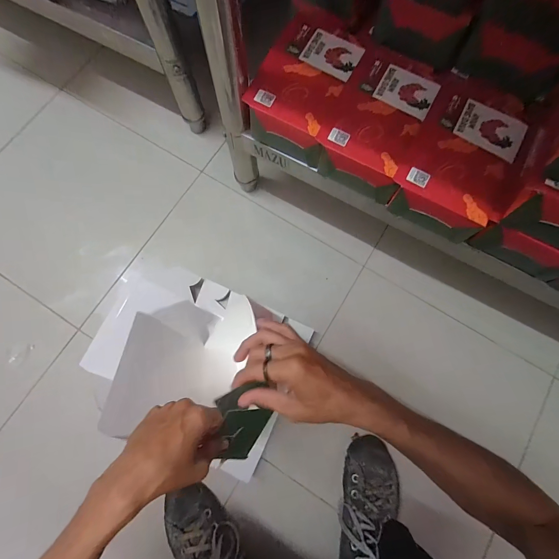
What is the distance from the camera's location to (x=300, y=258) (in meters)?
0.685

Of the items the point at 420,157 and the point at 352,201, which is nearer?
the point at 420,157

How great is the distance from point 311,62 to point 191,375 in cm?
48.7

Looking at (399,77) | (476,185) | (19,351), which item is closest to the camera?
(476,185)

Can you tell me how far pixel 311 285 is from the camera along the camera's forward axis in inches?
26.35

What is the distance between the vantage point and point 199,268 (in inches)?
26.19

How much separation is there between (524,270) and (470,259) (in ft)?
0.214

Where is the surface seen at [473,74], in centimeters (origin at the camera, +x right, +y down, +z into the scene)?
(26.1, -27.6, 40.6)

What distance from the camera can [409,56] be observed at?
1.372ft

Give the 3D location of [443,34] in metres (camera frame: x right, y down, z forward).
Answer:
(0.207, -0.308, 0.379)

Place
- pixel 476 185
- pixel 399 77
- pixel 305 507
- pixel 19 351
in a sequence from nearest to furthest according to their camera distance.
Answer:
pixel 476 185
pixel 399 77
pixel 305 507
pixel 19 351

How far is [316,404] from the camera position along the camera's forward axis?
268 millimetres

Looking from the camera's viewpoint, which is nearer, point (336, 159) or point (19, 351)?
point (336, 159)

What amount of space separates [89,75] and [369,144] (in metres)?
0.711

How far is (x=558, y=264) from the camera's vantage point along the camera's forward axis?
1.182 ft

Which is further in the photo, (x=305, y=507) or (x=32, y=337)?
(x=32, y=337)

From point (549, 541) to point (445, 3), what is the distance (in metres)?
0.558

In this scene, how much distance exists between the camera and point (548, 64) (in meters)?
0.360

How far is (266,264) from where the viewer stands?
69.6 cm

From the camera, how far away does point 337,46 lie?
42.4 cm

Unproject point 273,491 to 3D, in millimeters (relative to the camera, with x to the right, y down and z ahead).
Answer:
(-10, 355, 506)

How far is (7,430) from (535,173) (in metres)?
0.873

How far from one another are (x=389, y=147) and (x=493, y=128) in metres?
0.139
